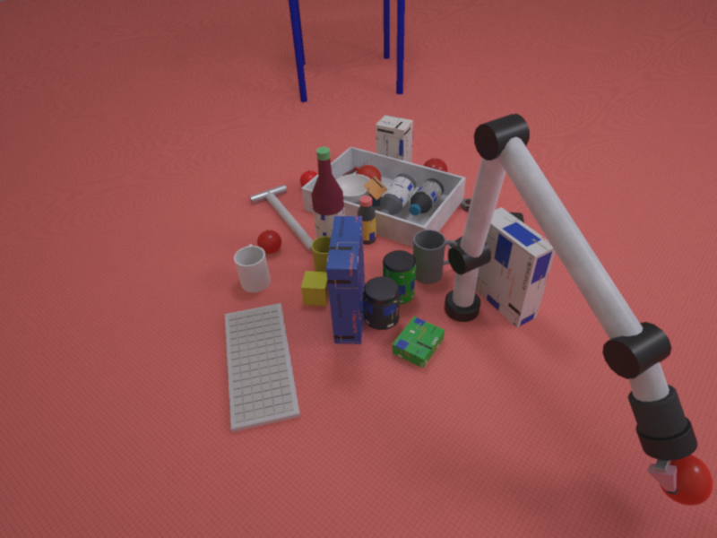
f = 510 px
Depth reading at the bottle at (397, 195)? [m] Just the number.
1.38
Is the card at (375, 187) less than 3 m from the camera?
yes
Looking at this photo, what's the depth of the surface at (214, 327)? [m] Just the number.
1.17
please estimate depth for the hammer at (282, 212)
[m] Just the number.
1.44
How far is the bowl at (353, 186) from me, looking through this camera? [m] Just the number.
1.49
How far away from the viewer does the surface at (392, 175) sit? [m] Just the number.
1.57
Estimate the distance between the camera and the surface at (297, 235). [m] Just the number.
1.38
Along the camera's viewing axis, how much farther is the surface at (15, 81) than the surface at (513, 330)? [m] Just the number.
1.17
